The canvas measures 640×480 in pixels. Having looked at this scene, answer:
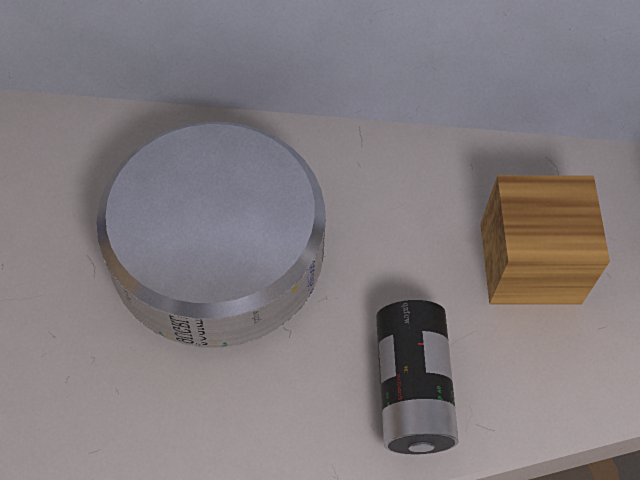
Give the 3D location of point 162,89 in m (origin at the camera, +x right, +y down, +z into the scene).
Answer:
(-0.068, -0.065, 0.394)

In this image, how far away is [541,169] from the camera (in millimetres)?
389

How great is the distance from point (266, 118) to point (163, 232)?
9.2cm

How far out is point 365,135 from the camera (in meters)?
0.396

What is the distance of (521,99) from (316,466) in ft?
0.565

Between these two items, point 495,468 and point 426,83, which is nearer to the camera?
point 495,468

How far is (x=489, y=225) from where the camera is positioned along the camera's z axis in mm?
358

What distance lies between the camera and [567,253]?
0.328 m

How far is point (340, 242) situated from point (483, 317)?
6.5 centimetres

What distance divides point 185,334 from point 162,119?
11.0 cm

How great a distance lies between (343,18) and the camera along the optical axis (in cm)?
34.6

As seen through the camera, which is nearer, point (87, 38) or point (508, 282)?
point (508, 282)

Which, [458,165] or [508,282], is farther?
[458,165]

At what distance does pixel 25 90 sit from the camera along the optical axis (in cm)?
40.3

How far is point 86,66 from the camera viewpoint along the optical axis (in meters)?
0.385

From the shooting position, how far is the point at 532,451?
0.330 meters

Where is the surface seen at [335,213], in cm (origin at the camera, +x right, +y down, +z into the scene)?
(0.6, -1.1, 37.6)

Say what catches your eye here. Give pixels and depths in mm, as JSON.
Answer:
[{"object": "battery", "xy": [416, 378], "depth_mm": 315}]
